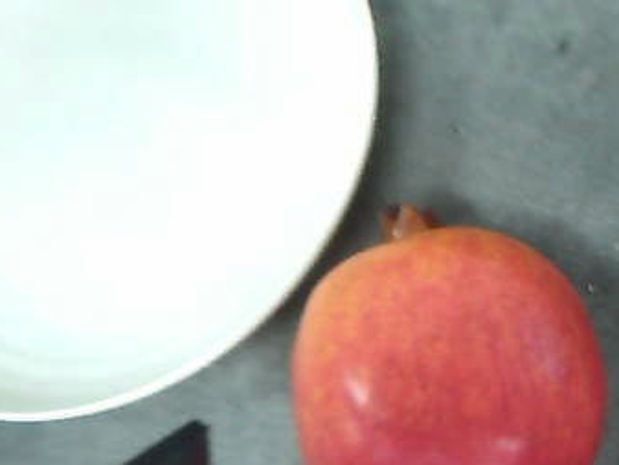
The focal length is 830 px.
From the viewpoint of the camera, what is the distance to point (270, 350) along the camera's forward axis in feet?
0.861

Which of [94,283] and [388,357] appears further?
[94,283]

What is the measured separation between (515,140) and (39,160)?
0.166 metres

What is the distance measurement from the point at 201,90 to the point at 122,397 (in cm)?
10.9

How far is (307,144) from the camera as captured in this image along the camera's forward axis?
264 millimetres

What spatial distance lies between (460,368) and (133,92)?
0.181 m

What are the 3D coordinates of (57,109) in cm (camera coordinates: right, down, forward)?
(-8.8, -4.3, 31.1)

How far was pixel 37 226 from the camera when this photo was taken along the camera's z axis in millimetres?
299

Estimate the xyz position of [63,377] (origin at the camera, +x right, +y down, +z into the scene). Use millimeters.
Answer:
(-75, 45, 269)

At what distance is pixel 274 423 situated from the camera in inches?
10.04

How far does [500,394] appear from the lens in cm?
16.6

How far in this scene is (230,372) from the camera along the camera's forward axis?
0.869 feet

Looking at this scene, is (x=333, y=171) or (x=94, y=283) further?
(x=94, y=283)

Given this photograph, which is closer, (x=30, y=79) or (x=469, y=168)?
(x=469, y=168)

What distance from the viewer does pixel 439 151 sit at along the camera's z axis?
0.860 ft

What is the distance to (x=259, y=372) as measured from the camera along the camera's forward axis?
10.29 inches

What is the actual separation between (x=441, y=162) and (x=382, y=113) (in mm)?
27

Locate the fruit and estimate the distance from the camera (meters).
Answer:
(450, 390), 0.166 meters
